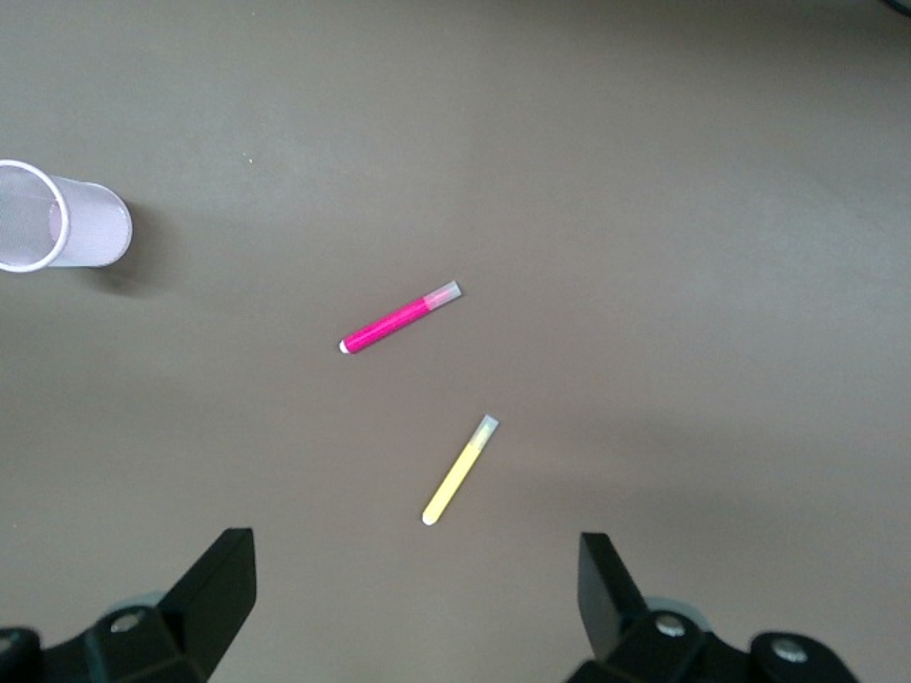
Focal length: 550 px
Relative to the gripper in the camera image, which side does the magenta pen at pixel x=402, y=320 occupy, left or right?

left

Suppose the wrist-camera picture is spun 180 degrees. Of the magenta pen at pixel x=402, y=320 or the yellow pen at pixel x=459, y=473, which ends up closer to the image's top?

the yellow pen

